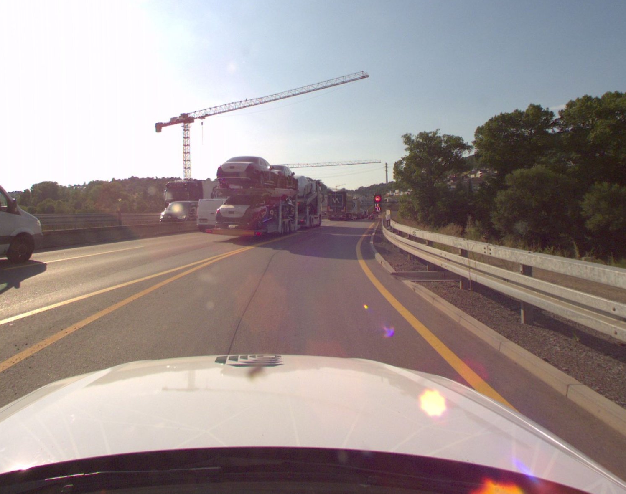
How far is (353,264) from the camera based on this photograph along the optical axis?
10.7 metres

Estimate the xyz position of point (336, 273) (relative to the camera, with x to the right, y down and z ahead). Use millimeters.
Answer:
(423, 560, 9506)

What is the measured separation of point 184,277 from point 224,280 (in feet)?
3.00

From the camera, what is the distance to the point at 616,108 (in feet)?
275

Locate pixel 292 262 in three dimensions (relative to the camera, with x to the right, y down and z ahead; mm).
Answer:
(-640, 388, 10903)

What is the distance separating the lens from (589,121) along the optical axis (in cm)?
8637

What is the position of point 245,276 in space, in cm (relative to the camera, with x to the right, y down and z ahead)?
(-152, 62, 866)

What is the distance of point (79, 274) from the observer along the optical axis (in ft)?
27.0

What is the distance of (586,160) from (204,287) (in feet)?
325

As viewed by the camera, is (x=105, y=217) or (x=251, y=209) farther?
(x=105, y=217)

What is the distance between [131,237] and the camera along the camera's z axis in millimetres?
18002

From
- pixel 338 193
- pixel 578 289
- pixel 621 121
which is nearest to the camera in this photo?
pixel 578 289

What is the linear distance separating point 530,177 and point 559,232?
37.6 ft

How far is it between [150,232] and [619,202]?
8348 centimetres

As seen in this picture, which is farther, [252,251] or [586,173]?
[586,173]

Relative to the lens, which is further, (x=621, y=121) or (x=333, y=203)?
(x=621, y=121)

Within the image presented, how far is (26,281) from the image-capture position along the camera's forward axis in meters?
7.31

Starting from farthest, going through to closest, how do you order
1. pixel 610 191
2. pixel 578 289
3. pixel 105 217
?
pixel 610 191 → pixel 105 217 → pixel 578 289

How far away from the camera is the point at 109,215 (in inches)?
1174

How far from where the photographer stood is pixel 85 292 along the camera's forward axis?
21.5 ft

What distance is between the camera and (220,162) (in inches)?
647

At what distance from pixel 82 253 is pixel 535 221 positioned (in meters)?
89.7

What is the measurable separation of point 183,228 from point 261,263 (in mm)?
14409
